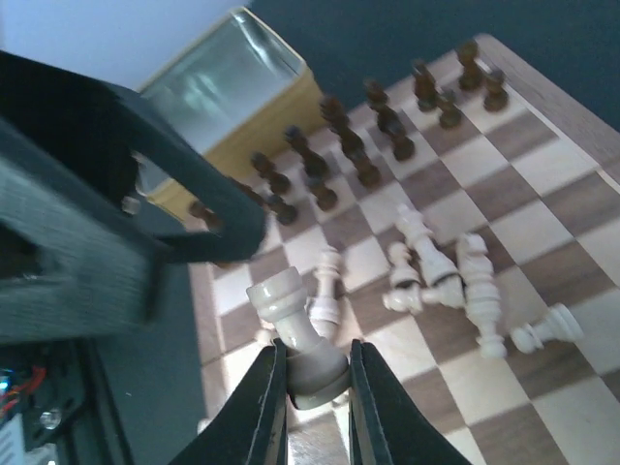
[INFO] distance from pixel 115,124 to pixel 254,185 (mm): 194
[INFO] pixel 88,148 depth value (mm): 127
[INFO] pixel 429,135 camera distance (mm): 262
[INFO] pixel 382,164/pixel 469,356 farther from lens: pixel 382,164
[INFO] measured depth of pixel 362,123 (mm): 295
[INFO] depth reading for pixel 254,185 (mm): 316
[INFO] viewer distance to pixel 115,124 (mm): 123
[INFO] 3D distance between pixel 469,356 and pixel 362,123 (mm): 186
